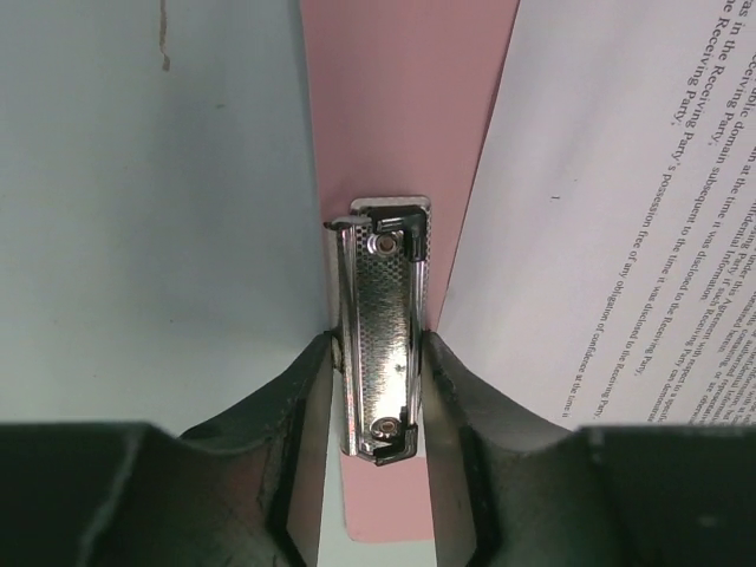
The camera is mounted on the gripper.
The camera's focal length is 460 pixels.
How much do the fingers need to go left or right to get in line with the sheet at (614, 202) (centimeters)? Roughly 7.0 centimeters to the right for the sheet at (614, 202).
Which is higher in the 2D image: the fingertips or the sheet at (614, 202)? In the 2D image, the sheet at (614, 202) appears higher than the fingertips.
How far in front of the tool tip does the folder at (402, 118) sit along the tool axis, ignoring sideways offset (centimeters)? Something like 2.4 centimeters.
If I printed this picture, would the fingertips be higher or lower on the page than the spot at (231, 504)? The fingertips are higher in the picture.
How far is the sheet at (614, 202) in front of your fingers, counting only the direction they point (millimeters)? 19 millimeters in the pointing direction.
